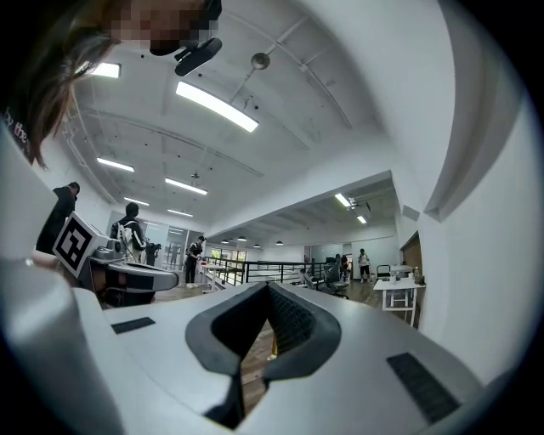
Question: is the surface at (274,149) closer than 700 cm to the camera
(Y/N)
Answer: Y

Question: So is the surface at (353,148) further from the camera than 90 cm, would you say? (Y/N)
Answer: Y

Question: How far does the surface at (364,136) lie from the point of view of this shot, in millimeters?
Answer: Depth: 1492 mm.

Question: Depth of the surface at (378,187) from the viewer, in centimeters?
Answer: About 317.2 cm from the camera.

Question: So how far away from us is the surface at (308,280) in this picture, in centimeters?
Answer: It's 381.9 cm away.

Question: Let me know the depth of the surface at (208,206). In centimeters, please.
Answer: Looks like 655.3 cm.

